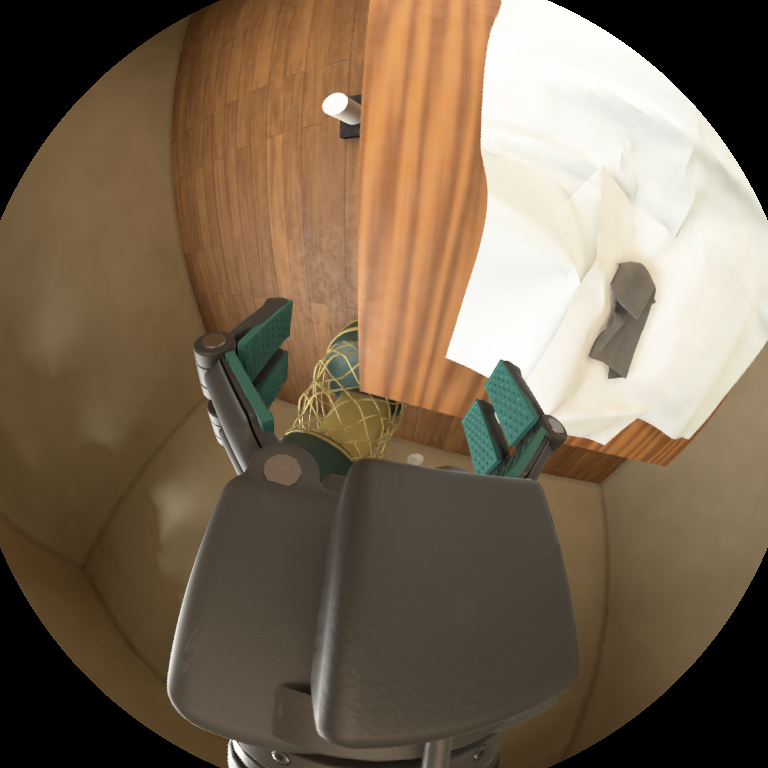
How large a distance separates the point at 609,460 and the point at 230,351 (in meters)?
2.273

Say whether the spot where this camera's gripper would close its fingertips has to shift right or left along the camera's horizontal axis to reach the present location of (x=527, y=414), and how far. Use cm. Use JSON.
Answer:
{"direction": "right", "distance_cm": 5.9}

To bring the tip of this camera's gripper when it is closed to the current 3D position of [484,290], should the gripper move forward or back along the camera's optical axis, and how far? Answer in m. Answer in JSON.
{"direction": "forward", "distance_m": 0.159}

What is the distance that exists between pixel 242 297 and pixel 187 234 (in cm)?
78.5

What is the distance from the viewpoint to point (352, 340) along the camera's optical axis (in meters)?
1.163

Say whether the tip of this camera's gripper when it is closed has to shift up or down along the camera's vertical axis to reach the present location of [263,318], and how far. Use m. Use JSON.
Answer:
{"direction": "up", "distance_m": 0.018}

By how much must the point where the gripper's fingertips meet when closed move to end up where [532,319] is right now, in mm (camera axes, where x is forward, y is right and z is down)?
(158, 199, -79)

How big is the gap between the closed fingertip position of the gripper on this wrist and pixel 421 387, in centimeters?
42.9

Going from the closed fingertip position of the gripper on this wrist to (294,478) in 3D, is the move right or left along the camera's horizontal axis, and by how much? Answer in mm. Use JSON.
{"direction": "left", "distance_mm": 21}

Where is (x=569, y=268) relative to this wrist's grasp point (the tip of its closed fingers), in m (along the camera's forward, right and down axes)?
(0.086, 0.219, -0.130)

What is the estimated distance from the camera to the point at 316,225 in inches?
41.61

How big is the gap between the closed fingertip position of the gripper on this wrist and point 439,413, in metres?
1.523

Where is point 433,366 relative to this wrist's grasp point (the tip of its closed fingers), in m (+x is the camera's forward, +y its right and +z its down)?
(0.375, 0.099, -0.027)

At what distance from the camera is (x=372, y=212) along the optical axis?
349mm

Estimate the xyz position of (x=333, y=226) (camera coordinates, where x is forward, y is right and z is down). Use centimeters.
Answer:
(104.0, -24.5, -76.5)

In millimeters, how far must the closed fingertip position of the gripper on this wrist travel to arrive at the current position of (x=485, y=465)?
73

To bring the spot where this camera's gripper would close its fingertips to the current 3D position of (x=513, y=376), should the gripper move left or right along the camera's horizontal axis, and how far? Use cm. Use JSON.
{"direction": "right", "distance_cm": 6.2}

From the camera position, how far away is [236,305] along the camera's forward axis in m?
1.583

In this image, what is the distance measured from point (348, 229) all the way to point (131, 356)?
1830 millimetres

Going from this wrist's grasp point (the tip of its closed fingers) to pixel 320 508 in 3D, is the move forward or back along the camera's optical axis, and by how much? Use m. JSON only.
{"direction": "back", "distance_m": 0.094}
